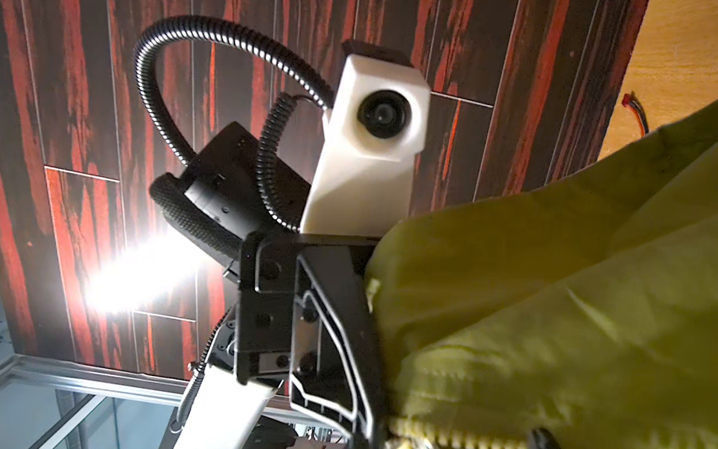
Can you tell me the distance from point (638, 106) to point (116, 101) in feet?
2.435

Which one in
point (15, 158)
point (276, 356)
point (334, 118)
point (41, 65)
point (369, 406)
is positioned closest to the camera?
point (369, 406)

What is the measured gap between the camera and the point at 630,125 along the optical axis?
425mm

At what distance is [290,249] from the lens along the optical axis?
17.2 centimetres

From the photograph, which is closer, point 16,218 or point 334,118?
point 334,118

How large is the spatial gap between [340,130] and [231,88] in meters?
0.537

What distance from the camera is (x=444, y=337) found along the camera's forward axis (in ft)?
0.372

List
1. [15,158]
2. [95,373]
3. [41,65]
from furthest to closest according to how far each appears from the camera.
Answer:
[95,373] > [15,158] > [41,65]

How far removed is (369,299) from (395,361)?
3.3 centimetres

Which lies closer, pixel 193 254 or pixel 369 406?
pixel 369 406

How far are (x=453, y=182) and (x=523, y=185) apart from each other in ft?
0.388

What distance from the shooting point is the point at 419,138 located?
6.22 inches

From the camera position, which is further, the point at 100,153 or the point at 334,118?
the point at 100,153

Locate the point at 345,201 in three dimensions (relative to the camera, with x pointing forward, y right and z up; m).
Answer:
(0.184, -0.004, 0.010)

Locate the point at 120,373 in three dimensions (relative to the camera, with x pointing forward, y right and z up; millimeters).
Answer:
(875, -448, -274)

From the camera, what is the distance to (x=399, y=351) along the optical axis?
0.395 ft

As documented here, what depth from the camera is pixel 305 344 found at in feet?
0.547

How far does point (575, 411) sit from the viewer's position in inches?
3.29

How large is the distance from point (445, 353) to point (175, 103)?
663 millimetres

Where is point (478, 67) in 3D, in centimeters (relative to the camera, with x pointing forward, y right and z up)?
(56.6, 18.3, 22.3)

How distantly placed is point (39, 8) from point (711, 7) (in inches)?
33.30

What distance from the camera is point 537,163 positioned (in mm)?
595

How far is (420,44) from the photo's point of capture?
57.2cm
